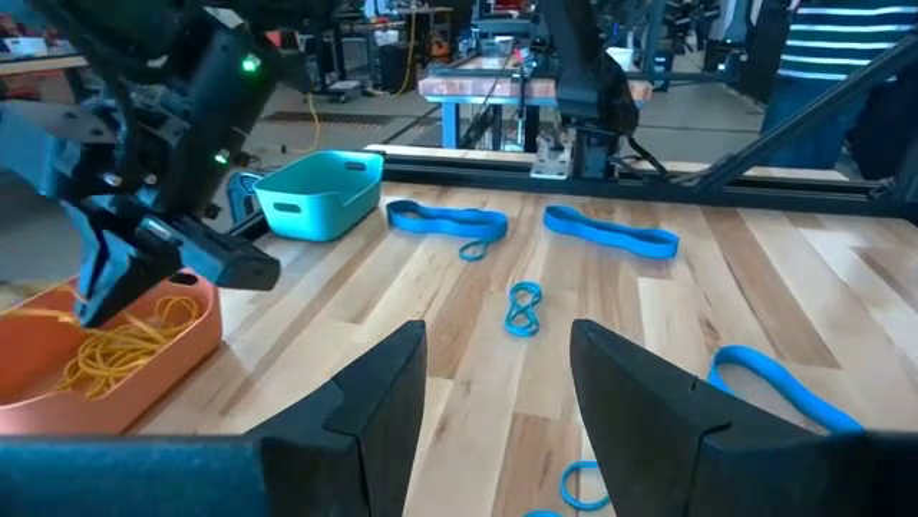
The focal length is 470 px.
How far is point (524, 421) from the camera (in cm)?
28.8
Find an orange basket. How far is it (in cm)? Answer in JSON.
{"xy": [39, 339], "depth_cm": 31.3}
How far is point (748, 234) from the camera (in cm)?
51.0
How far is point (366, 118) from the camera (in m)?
4.600
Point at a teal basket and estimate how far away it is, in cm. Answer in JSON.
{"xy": [333, 207], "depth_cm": 48.9}
